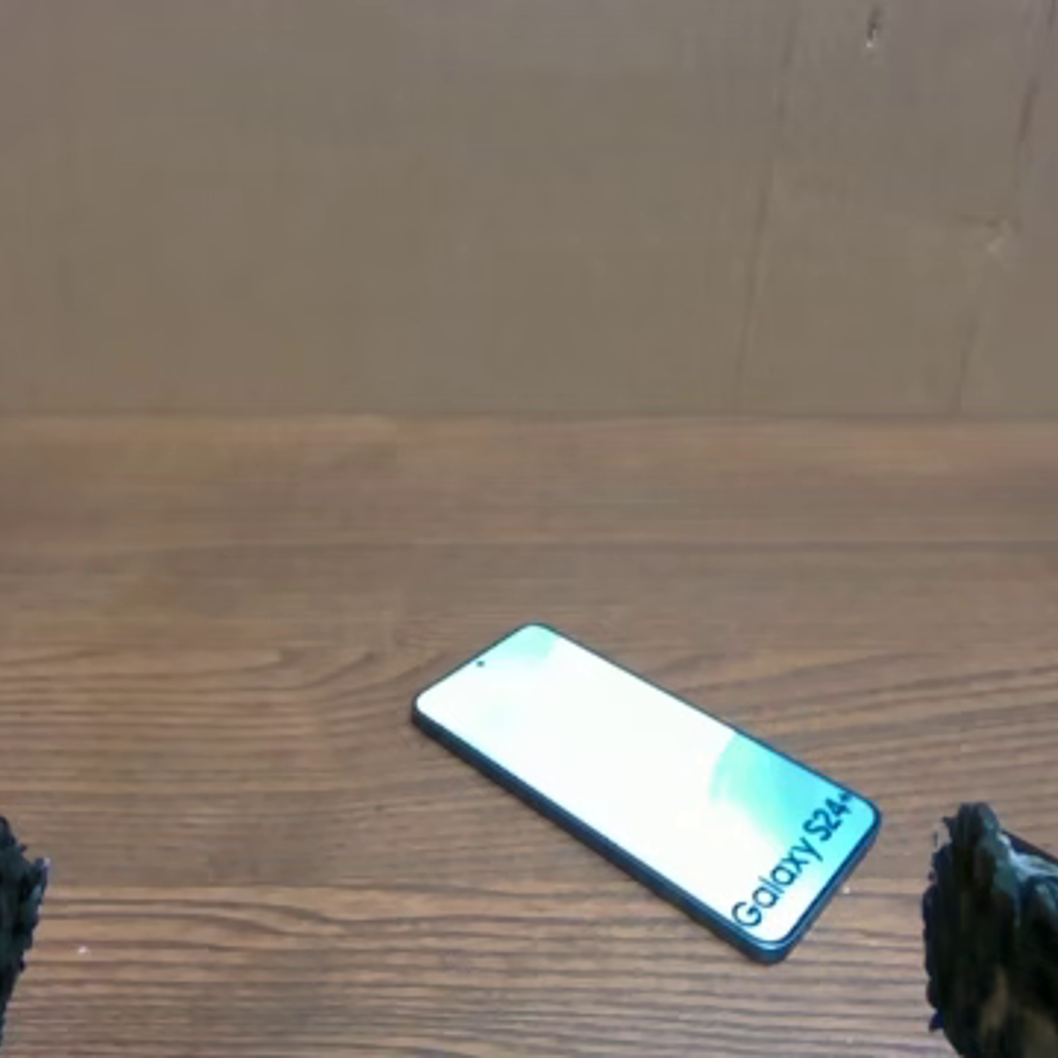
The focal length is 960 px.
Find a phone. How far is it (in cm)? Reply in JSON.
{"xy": [736, 833], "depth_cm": 31.2}
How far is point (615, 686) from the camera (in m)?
0.374
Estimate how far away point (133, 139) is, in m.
0.544
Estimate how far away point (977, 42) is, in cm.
52.4
